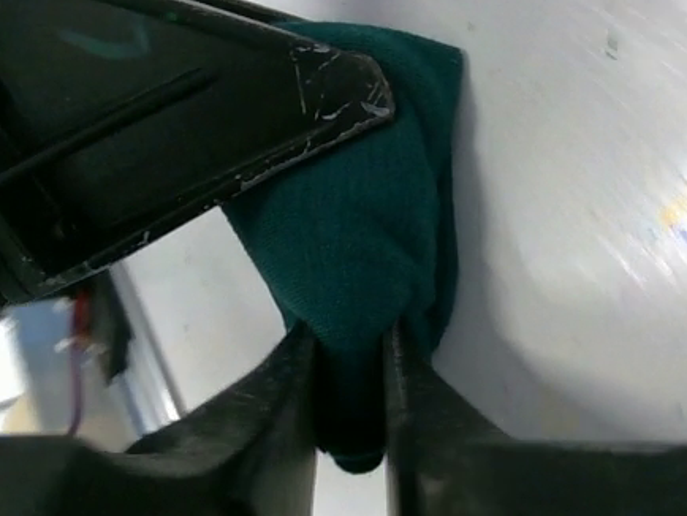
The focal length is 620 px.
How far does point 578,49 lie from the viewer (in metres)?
0.112

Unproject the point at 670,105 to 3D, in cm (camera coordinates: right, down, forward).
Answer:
(5.4, -2.5, 9.9)

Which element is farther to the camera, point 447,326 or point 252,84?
point 447,326

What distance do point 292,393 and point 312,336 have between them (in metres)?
0.030

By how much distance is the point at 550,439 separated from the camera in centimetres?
13.2

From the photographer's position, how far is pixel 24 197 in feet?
0.414

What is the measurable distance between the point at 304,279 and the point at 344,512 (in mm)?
112

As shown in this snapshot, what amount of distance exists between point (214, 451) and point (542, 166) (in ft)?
0.278

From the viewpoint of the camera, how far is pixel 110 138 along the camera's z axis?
0.421 feet

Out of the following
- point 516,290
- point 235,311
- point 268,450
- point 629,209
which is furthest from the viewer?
point 235,311

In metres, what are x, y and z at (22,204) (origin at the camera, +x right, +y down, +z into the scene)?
(-0.063, -0.011, 0.125)

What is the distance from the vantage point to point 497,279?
138mm

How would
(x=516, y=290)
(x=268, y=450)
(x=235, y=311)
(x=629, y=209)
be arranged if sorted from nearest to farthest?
1. (x=268, y=450)
2. (x=629, y=209)
3. (x=516, y=290)
4. (x=235, y=311)

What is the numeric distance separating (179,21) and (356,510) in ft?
0.517

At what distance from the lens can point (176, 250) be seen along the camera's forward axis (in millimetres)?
314

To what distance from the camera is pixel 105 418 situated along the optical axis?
49.7cm

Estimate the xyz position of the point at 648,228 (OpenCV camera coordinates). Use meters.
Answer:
(0.053, -0.005, 0.106)

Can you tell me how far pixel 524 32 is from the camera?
121 mm

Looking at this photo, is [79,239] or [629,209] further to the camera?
[79,239]

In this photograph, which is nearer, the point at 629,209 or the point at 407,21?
the point at 629,209

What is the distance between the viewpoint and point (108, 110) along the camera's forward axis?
0.127m

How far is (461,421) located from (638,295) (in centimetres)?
4.8

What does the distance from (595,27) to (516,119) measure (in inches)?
0.95
